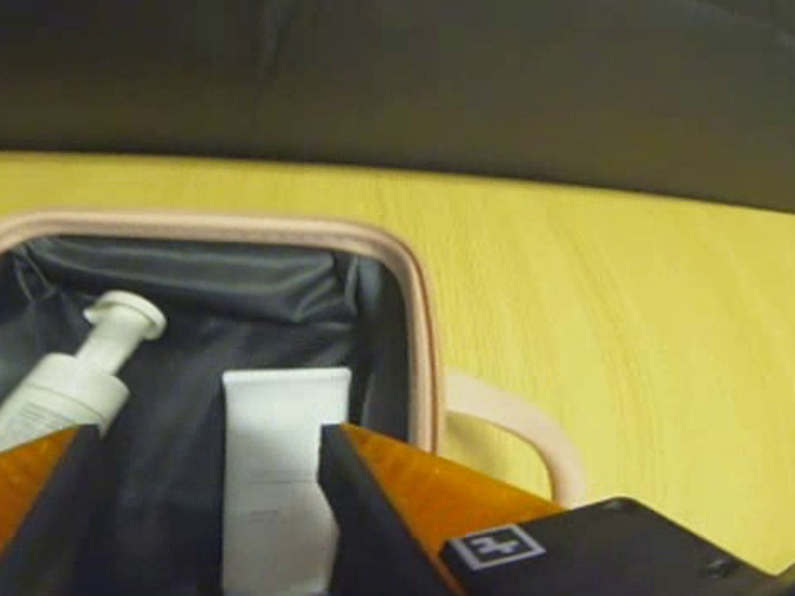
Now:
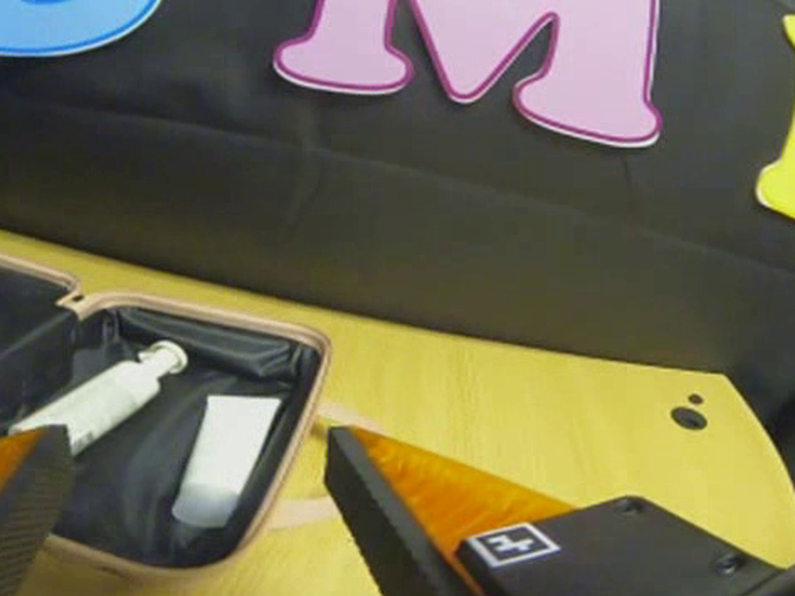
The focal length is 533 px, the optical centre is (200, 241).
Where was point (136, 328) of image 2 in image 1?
[69, 271]
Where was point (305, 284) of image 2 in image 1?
[318, 137]
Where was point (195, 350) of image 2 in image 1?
[173, 293]
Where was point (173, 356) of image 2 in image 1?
[138, 315]
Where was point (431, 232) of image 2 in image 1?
[503, 31]
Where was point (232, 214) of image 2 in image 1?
[173, 50]
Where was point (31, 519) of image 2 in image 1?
on the gripper
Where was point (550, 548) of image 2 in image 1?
on the gripper
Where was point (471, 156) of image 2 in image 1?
out of view
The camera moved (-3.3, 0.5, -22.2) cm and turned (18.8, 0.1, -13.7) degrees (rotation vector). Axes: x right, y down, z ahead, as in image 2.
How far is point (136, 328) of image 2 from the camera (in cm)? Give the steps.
In image 1: (69, 271)
Lens distortion: too large to triangulate
Estimated depth ≈ 50.2 cm
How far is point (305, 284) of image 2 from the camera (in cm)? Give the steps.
In image 1: (318, 137)
Lens distortion: too large to triangulate
Estimated depth ≈ 60.9 cm
